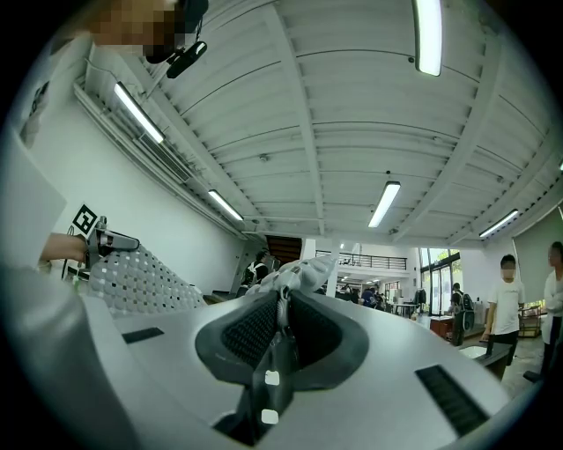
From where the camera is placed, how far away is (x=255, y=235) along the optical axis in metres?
4.618

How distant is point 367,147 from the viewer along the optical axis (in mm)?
1290

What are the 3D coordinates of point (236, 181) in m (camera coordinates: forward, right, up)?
(2.555, -0.914, 0.876)

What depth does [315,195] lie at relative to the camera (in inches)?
84.36

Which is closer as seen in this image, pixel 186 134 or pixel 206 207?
pixel 186 134

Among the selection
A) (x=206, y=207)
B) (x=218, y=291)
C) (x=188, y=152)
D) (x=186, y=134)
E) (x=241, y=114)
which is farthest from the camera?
(x=218, y=291)

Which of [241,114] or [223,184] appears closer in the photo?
[241,114]

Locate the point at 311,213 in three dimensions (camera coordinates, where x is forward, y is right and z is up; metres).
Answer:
(2.971, 0.684, 0.262)

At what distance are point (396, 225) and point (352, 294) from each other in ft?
6.513

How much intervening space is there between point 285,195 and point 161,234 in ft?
9.823

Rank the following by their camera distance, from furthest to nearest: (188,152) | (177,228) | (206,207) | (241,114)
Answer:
(206,207), (177,228), (188,152), (241,114)

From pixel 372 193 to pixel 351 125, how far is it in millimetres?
1209

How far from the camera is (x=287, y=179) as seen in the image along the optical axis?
2.176m

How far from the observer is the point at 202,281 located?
3564 millimetres

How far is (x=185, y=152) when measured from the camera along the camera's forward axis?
196.8 cm

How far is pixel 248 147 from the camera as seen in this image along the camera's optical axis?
1751 mm

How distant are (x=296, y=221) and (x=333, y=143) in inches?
91.38

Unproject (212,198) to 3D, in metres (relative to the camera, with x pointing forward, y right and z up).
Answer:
(3.264, -1.819, 0.699)

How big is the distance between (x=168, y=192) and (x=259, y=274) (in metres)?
2.862

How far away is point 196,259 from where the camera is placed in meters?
3.422

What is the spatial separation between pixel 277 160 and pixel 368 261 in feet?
19.582

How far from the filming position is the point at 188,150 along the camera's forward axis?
1.900 m

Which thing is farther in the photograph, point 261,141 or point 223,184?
point 223,184
